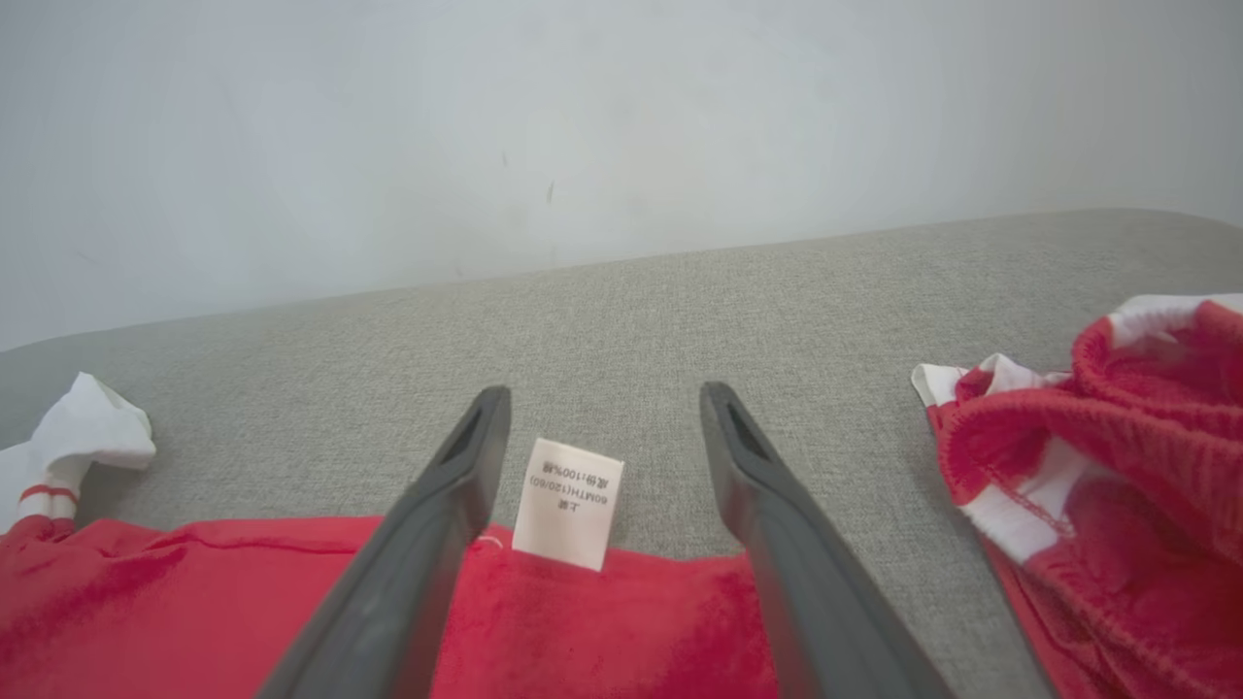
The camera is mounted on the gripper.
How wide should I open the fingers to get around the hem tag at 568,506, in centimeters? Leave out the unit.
2.6
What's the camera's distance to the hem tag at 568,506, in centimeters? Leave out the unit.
13.0
